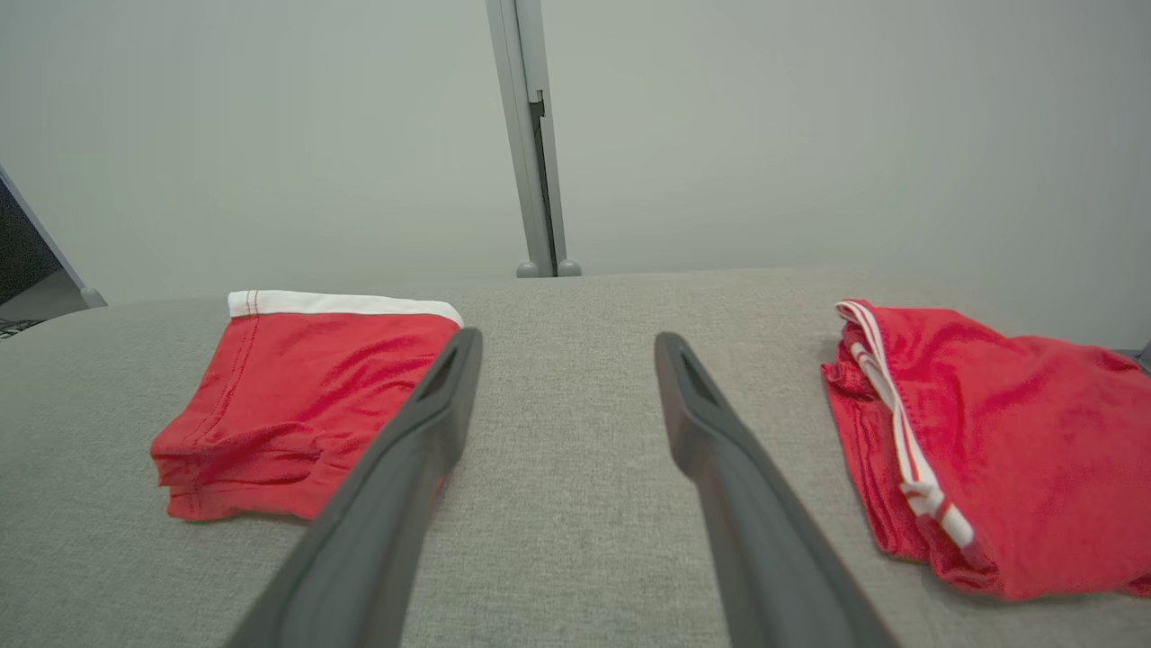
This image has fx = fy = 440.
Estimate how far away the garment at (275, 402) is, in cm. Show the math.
Real size ≈ 15.9 cm
Edges: (188, 519), (356, 295)
Size in pixels = √((356 − 188)² + (519 − 295)²) = 280 px
Distance = focal length × real size / size in pixels = 440 × 15.9 / 280 = 25.0 cm
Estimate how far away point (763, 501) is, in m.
0.066
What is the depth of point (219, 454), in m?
0.211
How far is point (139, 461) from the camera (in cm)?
26.6
